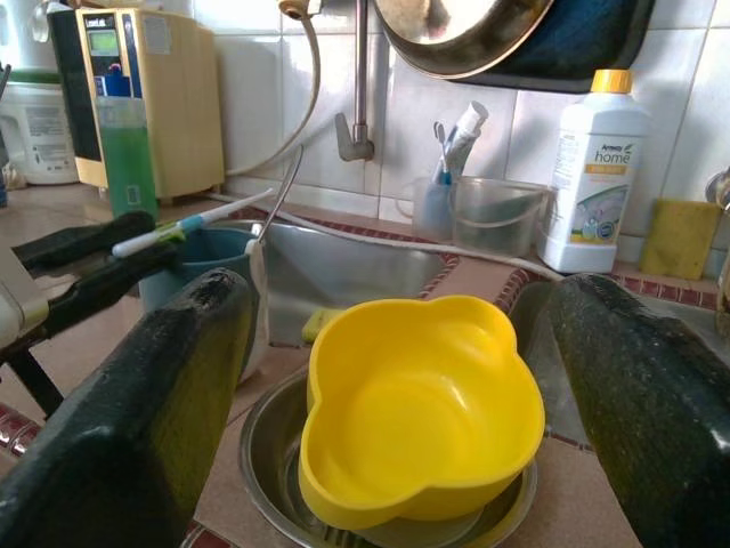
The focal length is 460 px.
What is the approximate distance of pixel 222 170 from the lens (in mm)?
838

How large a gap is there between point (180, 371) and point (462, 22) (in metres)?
0.574

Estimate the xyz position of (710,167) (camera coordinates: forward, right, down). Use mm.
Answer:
(533, 401, -115)

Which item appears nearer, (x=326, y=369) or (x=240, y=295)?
(x=240, y=295)

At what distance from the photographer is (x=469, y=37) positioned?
0.536m

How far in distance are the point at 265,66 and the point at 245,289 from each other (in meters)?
0.766

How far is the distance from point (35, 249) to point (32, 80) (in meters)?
0.806

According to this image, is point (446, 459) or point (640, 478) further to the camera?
point (446, 459)

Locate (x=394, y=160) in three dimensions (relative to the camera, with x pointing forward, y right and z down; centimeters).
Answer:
(71.2, 4.3, -16.4)

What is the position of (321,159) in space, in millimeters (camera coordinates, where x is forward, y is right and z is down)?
(768, -76, -179)

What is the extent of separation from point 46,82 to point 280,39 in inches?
17.52

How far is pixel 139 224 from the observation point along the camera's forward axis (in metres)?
0.248

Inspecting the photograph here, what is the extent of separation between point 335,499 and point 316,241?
56.8 cm

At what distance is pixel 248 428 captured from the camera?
231mm

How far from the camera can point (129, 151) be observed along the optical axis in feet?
2.021

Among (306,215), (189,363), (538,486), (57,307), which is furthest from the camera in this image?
(306,215)

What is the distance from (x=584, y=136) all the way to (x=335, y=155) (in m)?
0.388

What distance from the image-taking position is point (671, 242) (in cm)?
54.3

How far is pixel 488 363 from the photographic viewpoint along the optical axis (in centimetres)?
24.9

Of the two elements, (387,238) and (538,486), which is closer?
(538,486)

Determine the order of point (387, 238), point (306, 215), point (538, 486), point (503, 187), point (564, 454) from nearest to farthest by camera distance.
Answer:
1. point (538, 486)
2. point (564, 454)
3. point (503, 187)
4. point (387, 238)
5. point (306, 215)

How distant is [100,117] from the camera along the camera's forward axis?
23.65 inches

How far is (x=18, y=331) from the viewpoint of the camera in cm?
19.2
